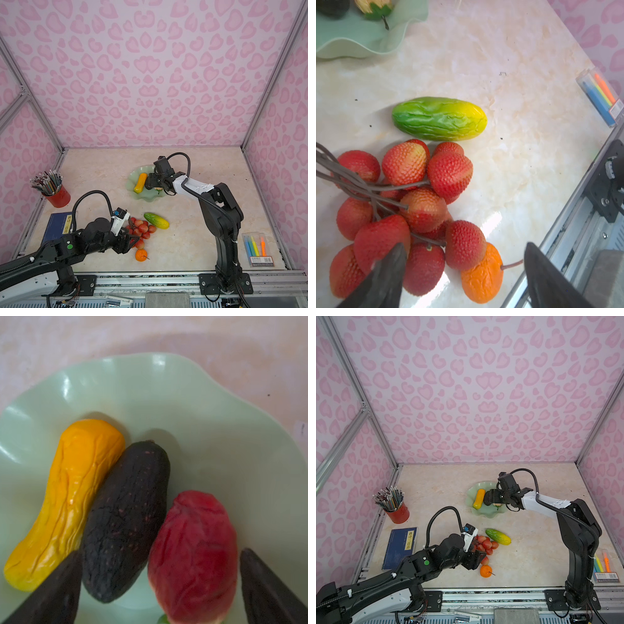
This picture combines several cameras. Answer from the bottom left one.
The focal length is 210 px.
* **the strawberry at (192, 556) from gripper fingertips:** 22 mm
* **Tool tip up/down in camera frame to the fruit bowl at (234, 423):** up
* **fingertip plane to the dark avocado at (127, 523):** 27 mm
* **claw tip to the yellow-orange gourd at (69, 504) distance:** 70 mm
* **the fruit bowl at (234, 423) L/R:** right
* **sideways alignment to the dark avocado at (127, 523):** 17 mm left
